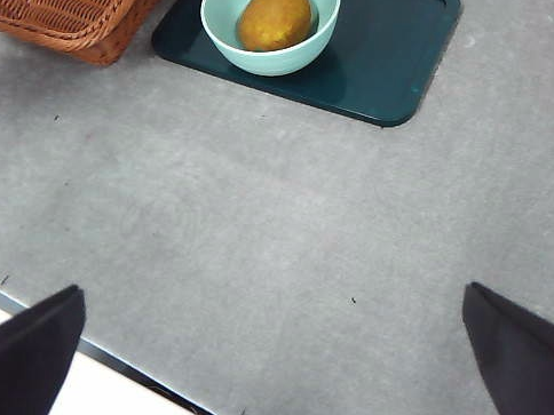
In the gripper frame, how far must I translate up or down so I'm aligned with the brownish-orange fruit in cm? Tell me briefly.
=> Target offset 4.0 cm up.
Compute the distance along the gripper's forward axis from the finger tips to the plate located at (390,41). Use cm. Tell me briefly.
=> Approximately 38.0 cm.
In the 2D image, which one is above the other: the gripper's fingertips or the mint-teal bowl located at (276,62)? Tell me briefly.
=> In the 2D image, the mint-teal bowl located at (276,62) is above the gripper's fingertips.
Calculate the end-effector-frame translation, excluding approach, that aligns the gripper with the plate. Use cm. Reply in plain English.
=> 10.7 cm right and 1.7 cm up in the end effector's frame.
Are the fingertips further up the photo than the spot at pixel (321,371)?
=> Yes.
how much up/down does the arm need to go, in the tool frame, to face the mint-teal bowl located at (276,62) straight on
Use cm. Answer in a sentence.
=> Go 0.7 cm up.
